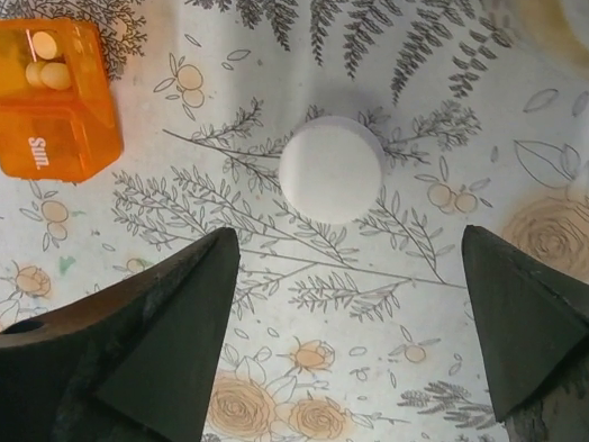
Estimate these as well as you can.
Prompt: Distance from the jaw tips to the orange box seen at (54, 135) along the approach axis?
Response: 0.042m or so.

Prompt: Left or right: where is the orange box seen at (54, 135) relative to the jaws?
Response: The orange box seen at (54, 135)? left.

